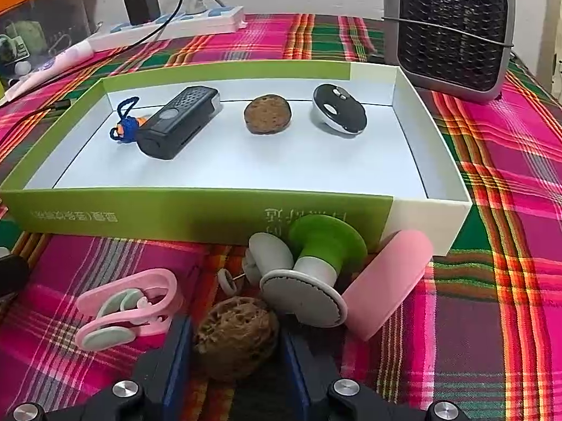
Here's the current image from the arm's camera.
Let's figure out how wide the wrinkled brown walnut located at [236, 338] is. Use millimetres.
=> 33
Tell me the distance from the viewpoint to the pink clip located at [130, 306]. Use millimetres.
=> 134
I want the one farther from the camera, the grey fan heater located at [449, 24] or the wrinkled brown walnut located at [236, 338].
=> grey fan heater
Could you check which is nearer to the camera, the black-and-white oval gadget located at [340, 117] or the pink cylinder located at [389, 281]?
=> pink cylinder
What's the straight distance from the wrinkled brown walnut located at [236, 338] over to the green box located at [201, 215]? Use millimetres.
=> 60
